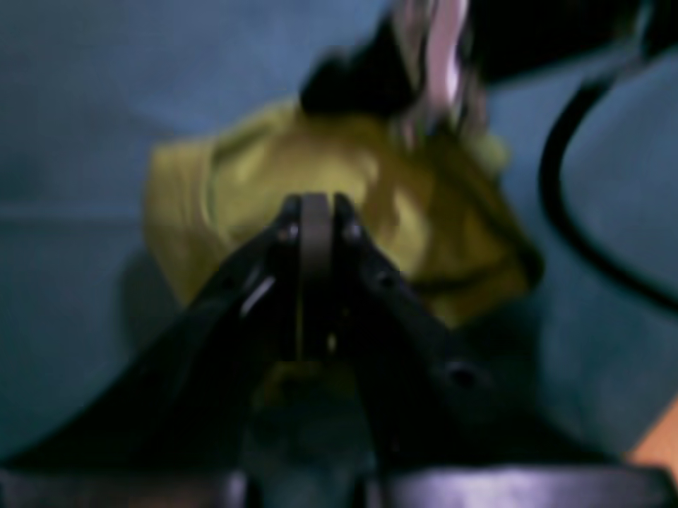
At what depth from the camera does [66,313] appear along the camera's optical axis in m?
0.233

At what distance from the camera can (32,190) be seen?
0.823 ft

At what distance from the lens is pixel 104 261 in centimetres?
24.2

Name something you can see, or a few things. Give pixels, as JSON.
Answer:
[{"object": "shirt", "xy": [309, 162]}]

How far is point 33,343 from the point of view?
228mm

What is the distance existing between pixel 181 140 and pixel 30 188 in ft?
0.357

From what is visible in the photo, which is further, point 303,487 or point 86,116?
point 86,116

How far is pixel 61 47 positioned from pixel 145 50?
0.064 m

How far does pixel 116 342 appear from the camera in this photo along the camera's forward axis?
22.9cm

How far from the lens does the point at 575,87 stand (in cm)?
27.4

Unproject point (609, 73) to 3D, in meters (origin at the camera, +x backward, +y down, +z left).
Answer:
(-0.277, -0.126, -0.188)

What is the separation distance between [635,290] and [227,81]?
300 mm

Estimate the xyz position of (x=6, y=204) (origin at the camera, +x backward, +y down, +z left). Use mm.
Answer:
(-248, -34, 227)

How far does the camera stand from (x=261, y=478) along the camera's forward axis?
0.697ft

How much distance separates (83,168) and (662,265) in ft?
1.256

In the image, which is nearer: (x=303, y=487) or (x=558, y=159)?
(x=303, y=487)

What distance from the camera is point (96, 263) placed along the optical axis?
24.1 cm
